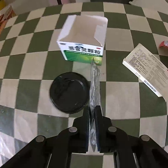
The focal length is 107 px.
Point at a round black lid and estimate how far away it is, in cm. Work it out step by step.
Position in the image: (69, 92)
Edges: (60, 111), (79, 73)
Apparent span = √((79 - 60)² + (111 - 73)²) = 42 px
True span ≈ 8.5 cm
Distance = focal length × true span / apparent span = 107 × 8.5 / 42 = 21.7 cm
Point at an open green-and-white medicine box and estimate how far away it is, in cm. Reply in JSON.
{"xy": [82, 39], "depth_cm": 17.6}
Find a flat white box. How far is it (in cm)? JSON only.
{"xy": [149, 70], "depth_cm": 22.6}
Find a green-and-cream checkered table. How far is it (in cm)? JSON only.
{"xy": [24, 74], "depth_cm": 24.2}
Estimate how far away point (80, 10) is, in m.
0.305
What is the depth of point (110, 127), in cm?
7.6
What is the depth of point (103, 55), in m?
0.247
